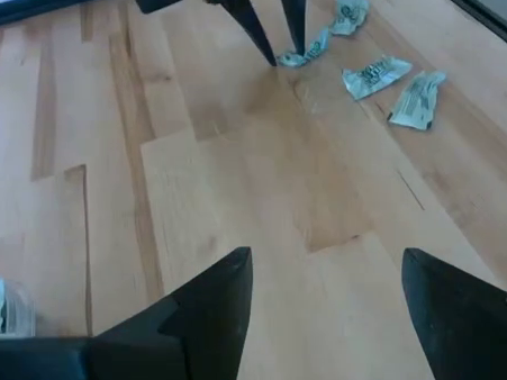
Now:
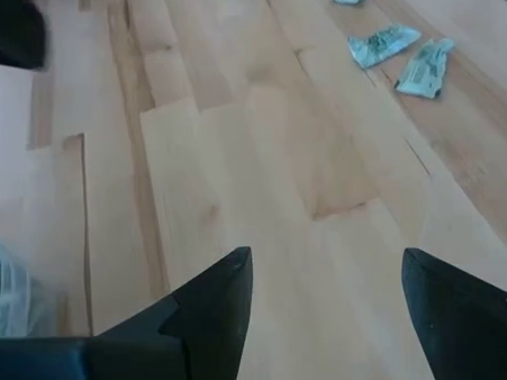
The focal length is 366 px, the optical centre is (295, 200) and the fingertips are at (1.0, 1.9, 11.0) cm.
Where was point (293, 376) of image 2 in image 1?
out of view
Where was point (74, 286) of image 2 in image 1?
[76, 319]
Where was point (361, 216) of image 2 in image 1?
[355, 249]
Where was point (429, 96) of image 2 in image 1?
[421, 129]
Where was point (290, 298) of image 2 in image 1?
[287, 329]
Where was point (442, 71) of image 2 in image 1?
[433, 103]
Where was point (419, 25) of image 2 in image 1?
[411, 57]
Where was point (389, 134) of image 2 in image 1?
[382, 166]
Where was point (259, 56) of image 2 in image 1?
[255, 88]
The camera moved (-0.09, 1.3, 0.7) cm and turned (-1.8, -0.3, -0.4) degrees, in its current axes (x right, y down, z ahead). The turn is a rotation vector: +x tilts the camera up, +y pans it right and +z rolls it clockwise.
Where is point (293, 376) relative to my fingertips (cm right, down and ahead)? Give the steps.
Same point in image 1: out of view, so can't triangulate
Estimated depth ≈ 16.9 cm
Right of the camera = (x − centre x) × depth / focal length = (293 − 295) × 16.9 / 366 = -0.1 cm
Down from the camera = (y − centre y) × depth / focal length = (376 − 200) × 16.9 / 366 = 8.1 cm
Offset = (right, down, depth) − fingertips = (-0.1, 8.1, 16.9) − (1.0, 1.9, 11.0) = (-1.1, 6.2, 5.9) cm
Would the fingertips close on that exact spot? no
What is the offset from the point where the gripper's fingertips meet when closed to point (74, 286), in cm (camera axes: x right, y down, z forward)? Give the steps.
Same point in image 1: (76, 319)
Lens distortion: small
With the camera's turn undone = (76, 319) rotated by (1.8, 0.3, 0.4) degrees = (80, 305)
Shift in y = 305 − 286 = 19 px
Pixels from centre = 305 − 200 = 105 px
Depth = (focal length × move down − pixels from centre × move ahead) / shift = (366 × 1.3 − 105 × 0.7) / 19 = (475.8 − 73.5) / 19 = 402.3 / 19 = 21.2 cm
Right of the camera = (x − centre x) × depth / focal length = (74 − 295) × 21.2 / 366 = -12.8 cm
Down from the camera = (y − centre y) × depth / focal length = (286 − 200) × 21.2 / 366 = 5.0 cm
Offset = (right, down, depth) − fingertips = (-12.8, 5.0, 21.2) − (1.0, 1.9, 11.0) = (-13.8, 3.1, 10.2) cm
Would the fingertips close on that exact spot? no
